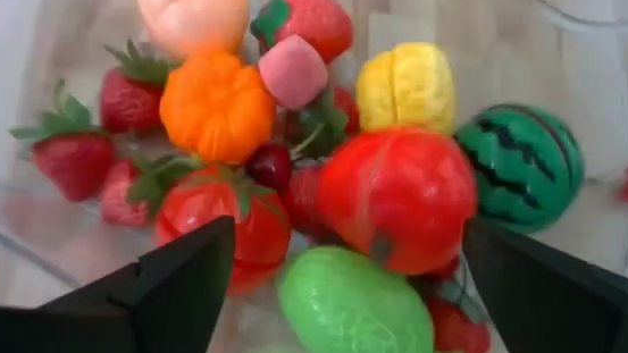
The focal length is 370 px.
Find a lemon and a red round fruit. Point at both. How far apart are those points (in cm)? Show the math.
Lemon: at (407, 89), depth ≈ 16.4 cm
Red round fruit: at (399, 198), depth ≈ 12.5 cm
Offset across the image ≈ 4.7 cm
Depth offset = 16.4 - 12.5 = 3.9 cm
Straight-line distance = √(offset across the image² + depth offset²) = √(4.7² + 3.9²) = 6.1 cm
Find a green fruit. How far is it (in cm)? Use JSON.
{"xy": [348, 308], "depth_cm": 13.3}
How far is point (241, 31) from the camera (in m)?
0.174
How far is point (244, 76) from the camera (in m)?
0.162
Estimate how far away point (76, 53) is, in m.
0.197
